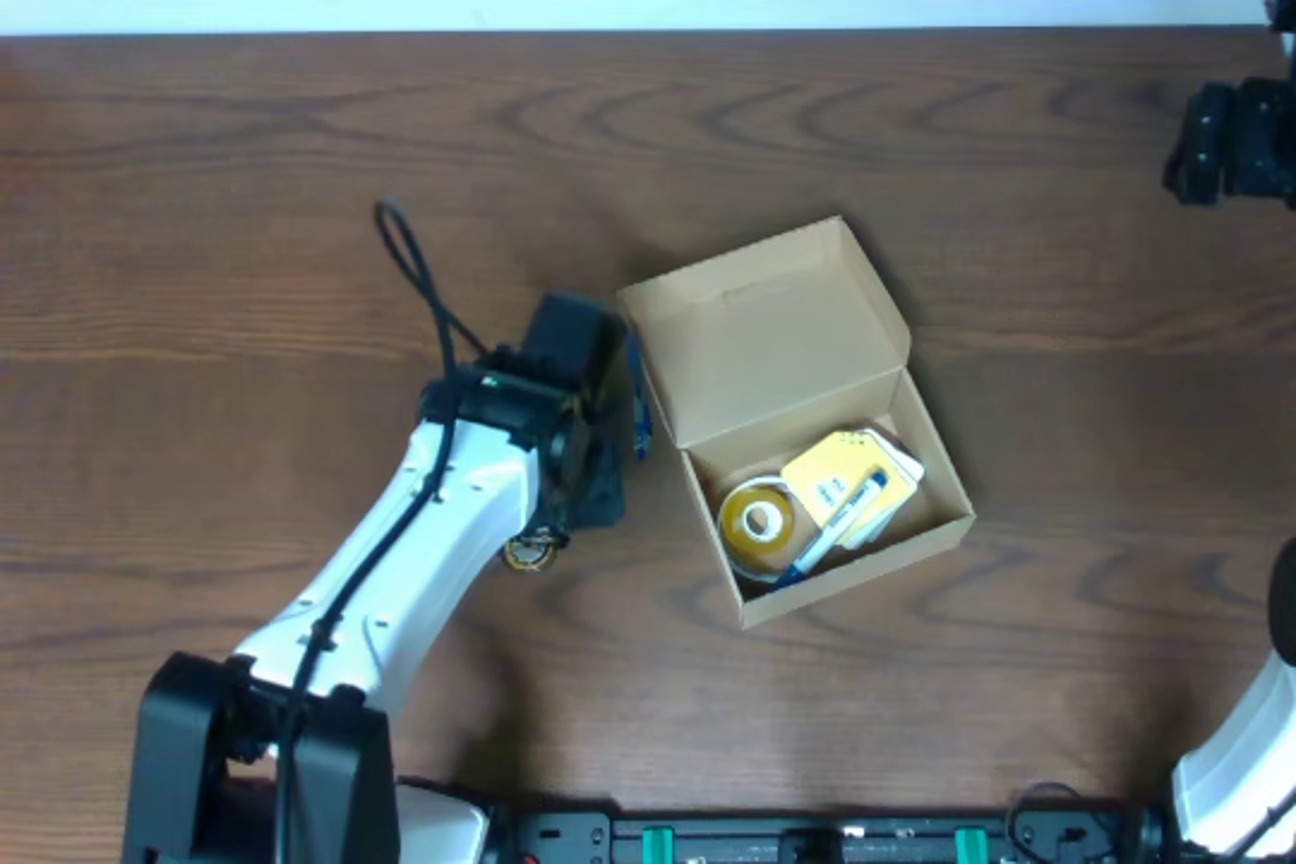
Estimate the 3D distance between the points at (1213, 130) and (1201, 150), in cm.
1.3
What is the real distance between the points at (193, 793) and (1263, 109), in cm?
62.0
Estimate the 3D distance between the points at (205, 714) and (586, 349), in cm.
31.6
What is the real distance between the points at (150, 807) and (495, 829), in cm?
29.7
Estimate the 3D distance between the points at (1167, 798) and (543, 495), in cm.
43.9
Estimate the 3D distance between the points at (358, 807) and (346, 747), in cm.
2.6
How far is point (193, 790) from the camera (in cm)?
42.1
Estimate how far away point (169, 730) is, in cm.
41.7
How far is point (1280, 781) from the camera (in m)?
0.591
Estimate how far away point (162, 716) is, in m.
0.416
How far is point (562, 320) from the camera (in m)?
0.663
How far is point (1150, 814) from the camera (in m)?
0.701
